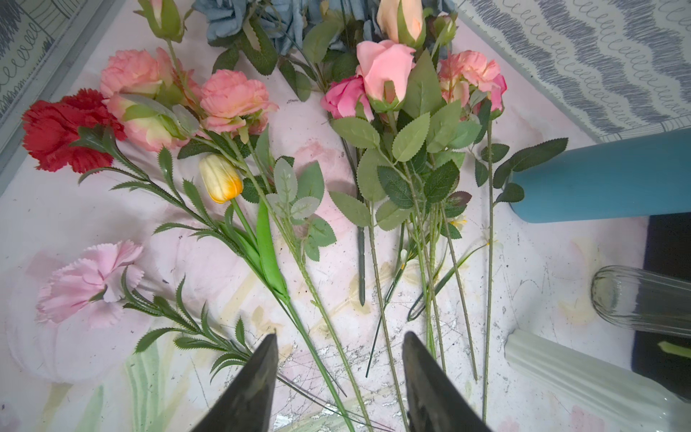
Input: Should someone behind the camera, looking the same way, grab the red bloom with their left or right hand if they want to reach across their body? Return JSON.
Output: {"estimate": "right"}
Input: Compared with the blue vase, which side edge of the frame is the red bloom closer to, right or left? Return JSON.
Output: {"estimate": "left"}
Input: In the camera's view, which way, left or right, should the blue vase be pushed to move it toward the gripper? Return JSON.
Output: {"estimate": "left"}
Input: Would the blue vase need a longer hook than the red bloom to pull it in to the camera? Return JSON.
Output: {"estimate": "yes"}
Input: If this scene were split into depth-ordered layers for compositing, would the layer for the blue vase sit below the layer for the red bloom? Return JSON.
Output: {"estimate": "yes"}
